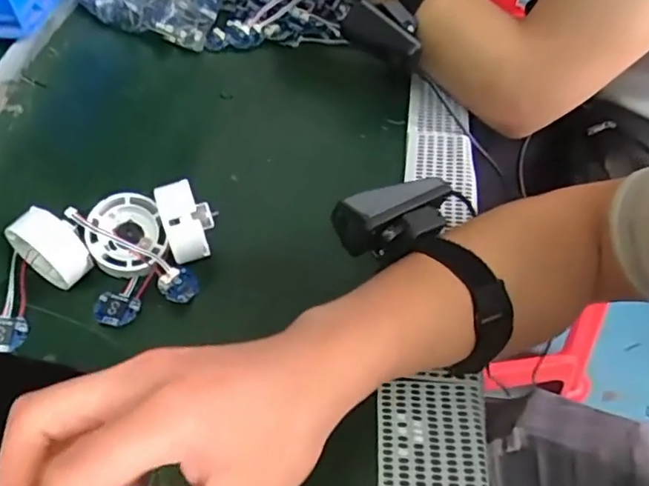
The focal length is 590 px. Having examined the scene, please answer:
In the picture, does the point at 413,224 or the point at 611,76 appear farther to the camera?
the point at 611,76

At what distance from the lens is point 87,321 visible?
389 millimetres

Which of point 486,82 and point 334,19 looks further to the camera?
point 334,19

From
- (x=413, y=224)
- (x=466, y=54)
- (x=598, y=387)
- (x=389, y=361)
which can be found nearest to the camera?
(x=389, y=361)

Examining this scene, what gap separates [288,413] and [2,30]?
20.62 inches

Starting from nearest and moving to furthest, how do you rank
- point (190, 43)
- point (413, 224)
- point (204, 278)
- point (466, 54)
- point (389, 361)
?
point (389, 361) < point (413, 224) < point (204, 278) < point (466, 54) < point (190, 43)

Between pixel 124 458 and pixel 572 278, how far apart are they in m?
0.28

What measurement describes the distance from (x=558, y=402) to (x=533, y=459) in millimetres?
59

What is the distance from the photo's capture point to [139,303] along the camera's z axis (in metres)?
0.39

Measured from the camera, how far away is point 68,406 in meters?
0.21

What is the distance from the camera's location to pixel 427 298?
30.2 centimetres

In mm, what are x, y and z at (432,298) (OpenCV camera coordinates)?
(55, 29, 303)

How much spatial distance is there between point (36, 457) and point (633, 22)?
1.489ft

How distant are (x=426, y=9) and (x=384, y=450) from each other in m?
0.34

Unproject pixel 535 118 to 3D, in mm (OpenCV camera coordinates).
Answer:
(177, -104, 493)

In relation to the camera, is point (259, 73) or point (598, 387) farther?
point (598, 387)

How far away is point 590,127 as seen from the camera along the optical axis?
592mm

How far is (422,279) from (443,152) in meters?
0.21

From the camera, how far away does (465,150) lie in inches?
19.45

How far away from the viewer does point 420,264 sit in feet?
1.05

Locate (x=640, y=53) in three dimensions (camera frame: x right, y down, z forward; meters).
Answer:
(0.243, -0.146, 0.454)

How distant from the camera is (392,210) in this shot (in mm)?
326

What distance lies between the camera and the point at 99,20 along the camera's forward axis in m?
0.59
